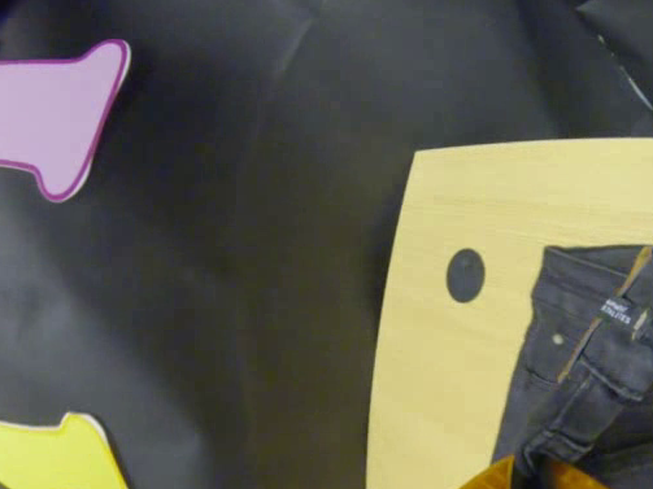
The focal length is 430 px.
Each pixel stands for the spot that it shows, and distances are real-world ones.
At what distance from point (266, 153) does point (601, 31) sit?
0.552 meters

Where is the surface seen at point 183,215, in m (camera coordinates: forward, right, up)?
(0.401, -0.148, 0.034)

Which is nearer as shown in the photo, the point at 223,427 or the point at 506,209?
the point at 506,209

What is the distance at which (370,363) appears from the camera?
0.526 m

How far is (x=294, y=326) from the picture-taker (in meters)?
0.466

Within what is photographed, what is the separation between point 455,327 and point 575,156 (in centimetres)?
22.1

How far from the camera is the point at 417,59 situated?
0.446 meters

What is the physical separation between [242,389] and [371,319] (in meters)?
0.195

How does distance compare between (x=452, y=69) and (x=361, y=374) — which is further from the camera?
(x=361, y=374)

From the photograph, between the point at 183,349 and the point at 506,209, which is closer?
the point at 506,209

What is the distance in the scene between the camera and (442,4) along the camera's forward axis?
42.0cm

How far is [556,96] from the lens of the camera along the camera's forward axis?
49.3 cm

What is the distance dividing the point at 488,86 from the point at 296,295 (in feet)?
1.197

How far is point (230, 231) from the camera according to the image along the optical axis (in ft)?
1.395

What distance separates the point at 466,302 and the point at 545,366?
0.118m

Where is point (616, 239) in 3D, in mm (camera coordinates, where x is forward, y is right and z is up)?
(243, 203, 8)

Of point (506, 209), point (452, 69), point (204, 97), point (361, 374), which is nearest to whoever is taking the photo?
point (506, 209)

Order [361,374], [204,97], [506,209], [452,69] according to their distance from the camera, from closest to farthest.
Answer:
[506,209] → [204,97] → [452,69] → [361,374]

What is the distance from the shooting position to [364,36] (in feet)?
1.404

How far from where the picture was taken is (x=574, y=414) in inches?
4.66

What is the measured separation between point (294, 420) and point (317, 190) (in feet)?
0.987

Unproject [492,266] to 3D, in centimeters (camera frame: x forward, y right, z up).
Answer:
(35.6, 15.1, -2.2)

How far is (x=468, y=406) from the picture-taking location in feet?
1.182
